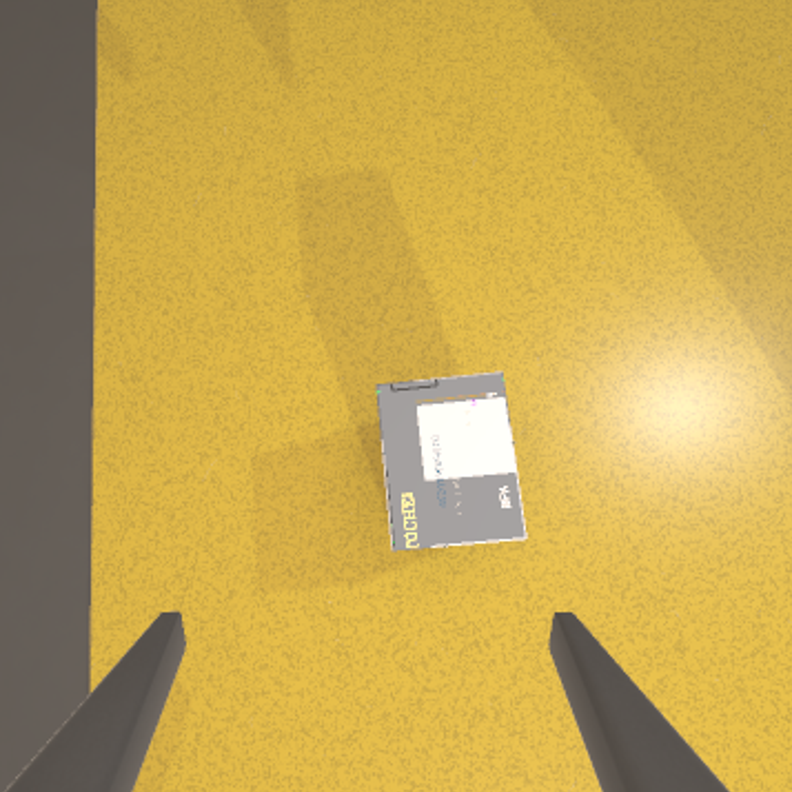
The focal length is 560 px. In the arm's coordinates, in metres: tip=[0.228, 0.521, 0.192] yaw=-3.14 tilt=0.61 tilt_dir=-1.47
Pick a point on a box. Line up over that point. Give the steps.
Box: at (449, 462)
Spot straight below the gripper: (391, 557)
Gap right in the picture ≈ 0.024 m
Gap up in the picture ≈ 0.042 m
Picture right, in the arm's axes = (cos(yaw), sin(yaw)) = (cos(-3.14), sin(-3.14)) = (-1.000, -0.002)
Picture up, in the arm's axes = (-sin(yaw), cos(yaw)) = (0.002, -1.000)
Move = gap right × picture right + gap up × picture up = 0.024 × (-1.000, -0.002) + 0.042 × (0.002, -1.000) = (-0.024, -0.042) m
New position = tip + move = (0.228, 0.521) + (-0.024, -0.042) = (0.204, 0.479) m
Length of the move = √((-0.024)² + (-0.042)²) = 0.048 m
Lined up before the move (within 0.02 m)? 0.048 ≥ 0.02, so no
